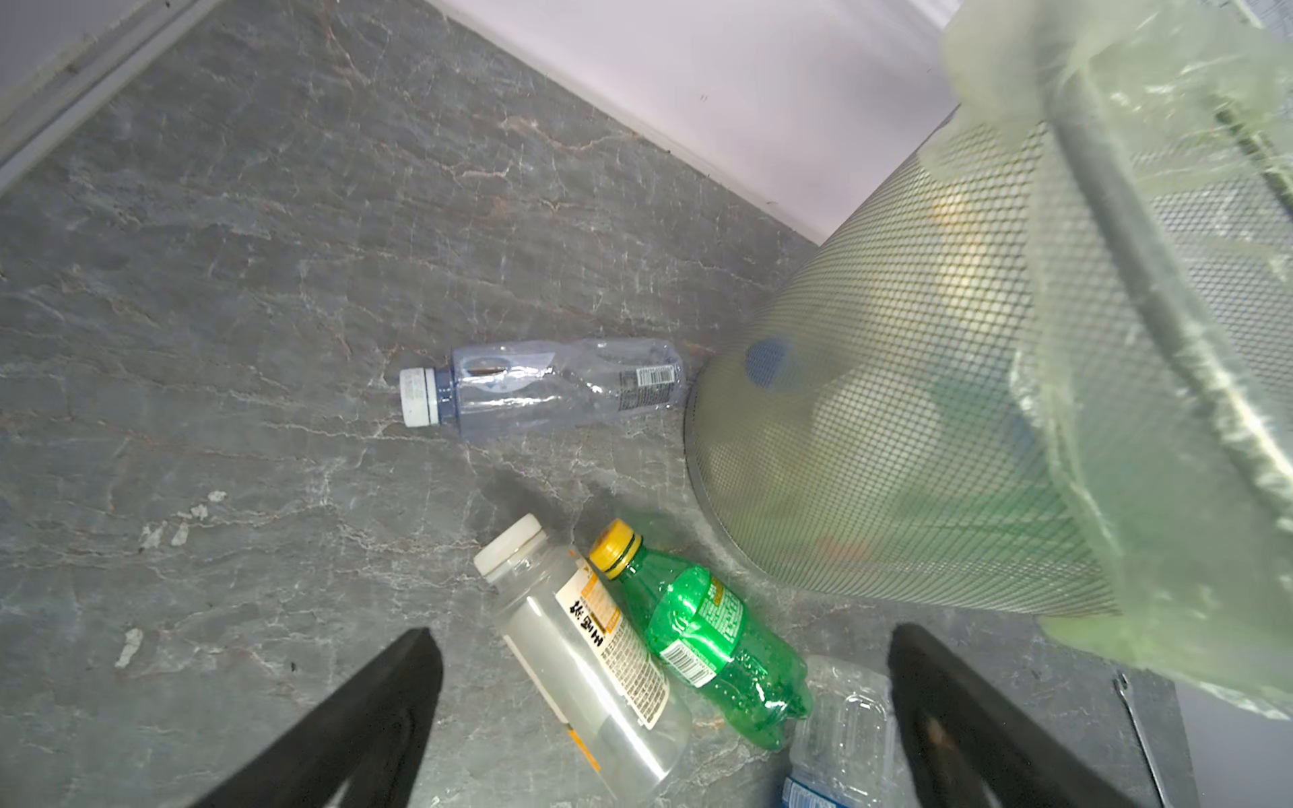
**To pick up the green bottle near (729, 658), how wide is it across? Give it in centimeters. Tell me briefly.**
The green bottle near (729, 658) is approximately 5.5 centimetres in width.

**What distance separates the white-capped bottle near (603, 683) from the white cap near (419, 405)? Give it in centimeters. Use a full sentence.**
The distance of the white-capped bottle near (603, 683) from the white cap near (419, 405) is about 17.5 centimetres.

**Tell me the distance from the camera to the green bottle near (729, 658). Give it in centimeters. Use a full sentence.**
The z-distance from the camera to the green bottle near (729, 658) is 26.7 centimetres.

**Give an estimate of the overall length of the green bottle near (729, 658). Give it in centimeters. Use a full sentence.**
The physical length of the green bottle near (729, 658) comes to roughly 15.9 centimetres.

